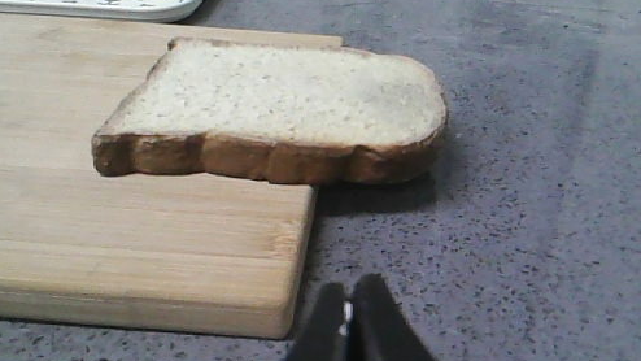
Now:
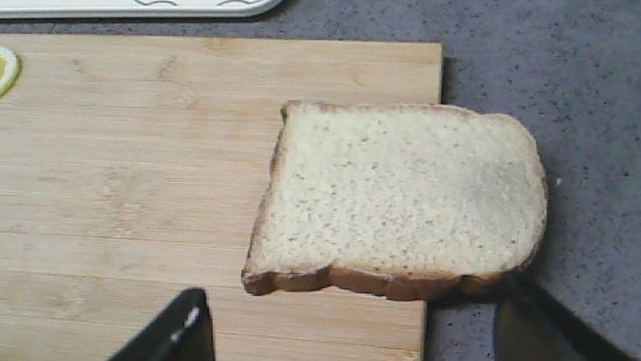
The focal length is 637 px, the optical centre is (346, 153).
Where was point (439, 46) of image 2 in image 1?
[340, 38]
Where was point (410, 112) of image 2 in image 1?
[307, 50]
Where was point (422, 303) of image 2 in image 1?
[308, 187]
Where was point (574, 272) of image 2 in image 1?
[477, 192]
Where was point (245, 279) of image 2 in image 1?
[96, 139]
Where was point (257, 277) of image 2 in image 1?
[112, 137]
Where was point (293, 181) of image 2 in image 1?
[173, 82]
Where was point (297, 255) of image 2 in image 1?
[166, 125]
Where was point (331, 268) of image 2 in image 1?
[204, 138]
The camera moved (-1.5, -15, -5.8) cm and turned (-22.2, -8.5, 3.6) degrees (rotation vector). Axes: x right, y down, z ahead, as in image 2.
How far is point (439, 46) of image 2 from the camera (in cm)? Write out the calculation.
Match in image 1: (340, 38)
Lens distortion: small
Without the rotation = (340, 38) rotated by (22.2, 8.5, -3.6) degrees = (426, -257)
Disparity in y = -257 - 46 = -303 px
Pixels from centre = -257 - 153 = -410 px
Depth = (focal length · move down - pixels from centre · move ahead) / disparity = (637 · (-15) - (-410) · (-5.8)) / (-303) = (-9555 - 2378) / (-303) = -11933 / (-303) = 39.4 cm
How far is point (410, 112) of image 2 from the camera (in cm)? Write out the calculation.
Match in image 1: (307, 50)
Lens distortion: small
Without the rotation = (307, 50) rotated by (22.2, 8.5, -3.6) degrees = (388, -236)
Disparity in y = -236 - 112 = -348 px
Pixels from centre = -236 - 153 = -389 px
Depth = (focal length · move down - pixels from centre · move ahead) / disparity = (637 · (-15) - (-389) · (-5.8)) / (-348) = (-9555 - 2256.2) / (-348) = -11811.2 / (-348) = 33.9 cm
